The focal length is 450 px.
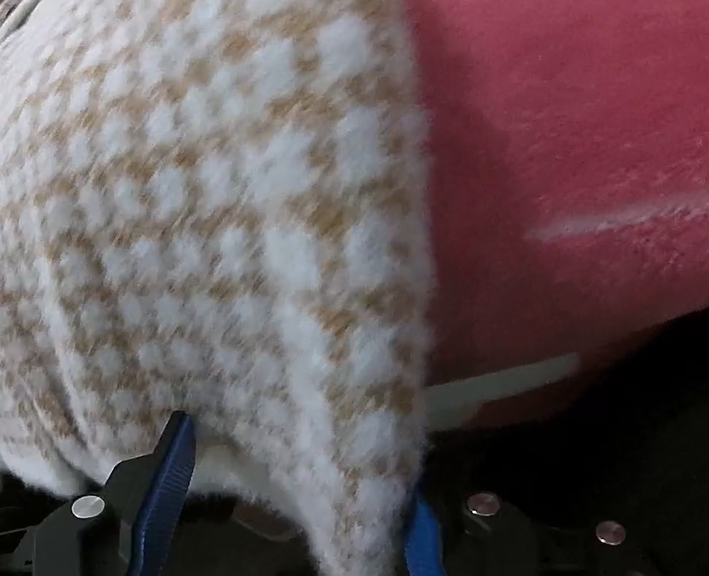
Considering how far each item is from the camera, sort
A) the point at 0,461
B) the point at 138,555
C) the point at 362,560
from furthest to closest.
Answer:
1. the point at 0,461
2. the point at 362,560
3. the point at 138,555

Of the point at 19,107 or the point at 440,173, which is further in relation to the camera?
the point at 19,107

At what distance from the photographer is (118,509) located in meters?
0.068

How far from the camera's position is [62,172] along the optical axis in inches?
3.73

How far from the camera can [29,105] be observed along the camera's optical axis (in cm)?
9.8

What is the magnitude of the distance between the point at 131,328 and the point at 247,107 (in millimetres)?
69

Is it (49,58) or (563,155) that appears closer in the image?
(563,155)

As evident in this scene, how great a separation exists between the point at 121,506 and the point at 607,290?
107mm

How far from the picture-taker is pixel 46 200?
0.099 metres

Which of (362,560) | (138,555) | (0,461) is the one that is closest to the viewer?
(138,555)

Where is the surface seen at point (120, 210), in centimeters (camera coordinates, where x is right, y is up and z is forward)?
(-5.4, 1.9, 9.4)

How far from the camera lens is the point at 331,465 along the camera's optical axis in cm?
8.4

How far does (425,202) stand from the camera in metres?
0.075

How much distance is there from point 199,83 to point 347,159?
0.035 m

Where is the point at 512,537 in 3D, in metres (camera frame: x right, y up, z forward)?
(0.030, -0.043, 0.067)

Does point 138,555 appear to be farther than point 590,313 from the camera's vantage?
No

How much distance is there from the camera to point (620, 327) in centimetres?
9.5

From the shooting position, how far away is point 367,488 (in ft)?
0.268

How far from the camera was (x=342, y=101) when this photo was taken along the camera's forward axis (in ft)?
0.216

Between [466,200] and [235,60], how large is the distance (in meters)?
0.049

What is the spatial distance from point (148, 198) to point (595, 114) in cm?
9.3

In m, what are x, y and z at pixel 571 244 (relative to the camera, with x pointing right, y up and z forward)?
(0.043, 0.009, 0.081)

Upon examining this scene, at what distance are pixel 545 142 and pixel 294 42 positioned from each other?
46 mm
